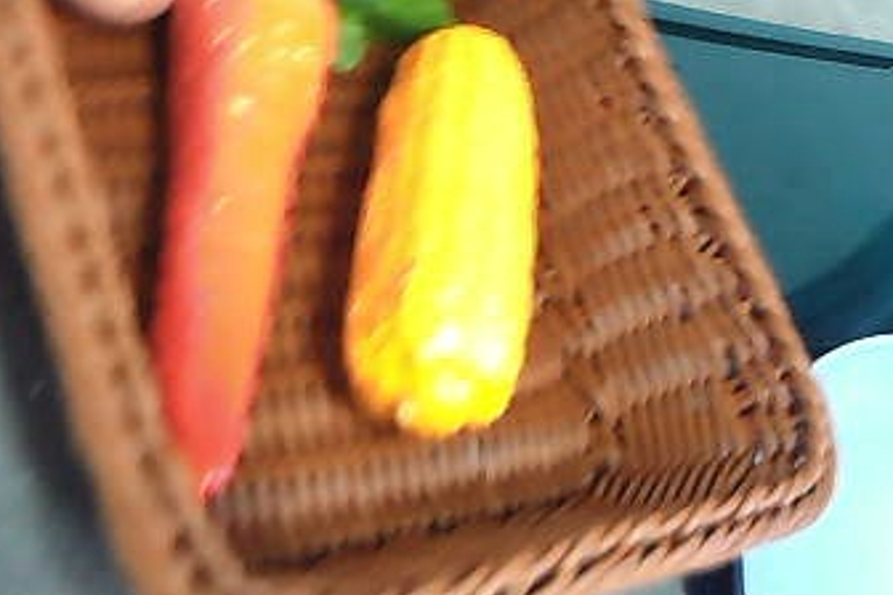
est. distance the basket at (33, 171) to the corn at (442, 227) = 96 millimeters
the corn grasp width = 47 millimeters
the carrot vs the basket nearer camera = the basket
